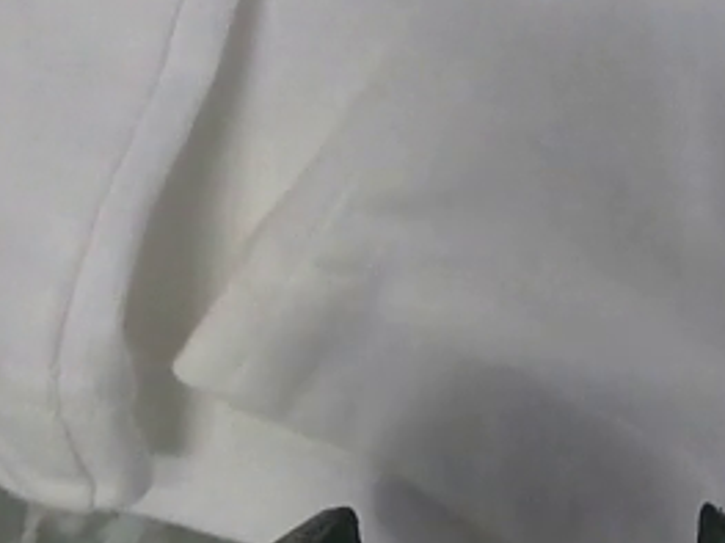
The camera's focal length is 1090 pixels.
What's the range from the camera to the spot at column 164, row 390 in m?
0.16 meters
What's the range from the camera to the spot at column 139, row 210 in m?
0.15 meters
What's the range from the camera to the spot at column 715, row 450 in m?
0.15 meters
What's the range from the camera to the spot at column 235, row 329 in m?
0.16 meters
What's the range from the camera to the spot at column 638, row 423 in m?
0.15 meters
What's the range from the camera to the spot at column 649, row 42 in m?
0.14 meters
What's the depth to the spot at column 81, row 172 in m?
0.15 meters
